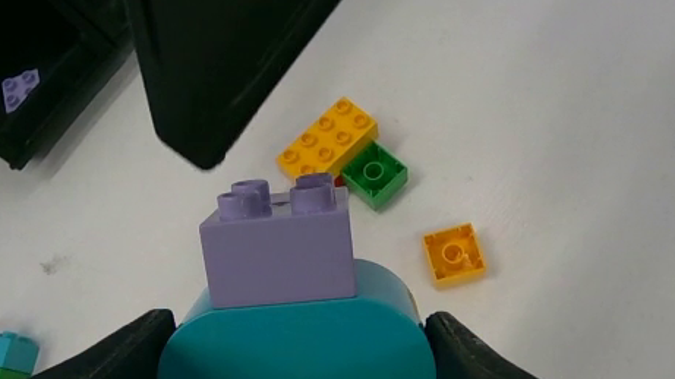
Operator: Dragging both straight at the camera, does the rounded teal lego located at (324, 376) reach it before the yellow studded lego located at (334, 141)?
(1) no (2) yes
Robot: (2)
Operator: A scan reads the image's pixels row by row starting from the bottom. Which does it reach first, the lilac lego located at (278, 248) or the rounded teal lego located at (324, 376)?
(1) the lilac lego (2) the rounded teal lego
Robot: (2)
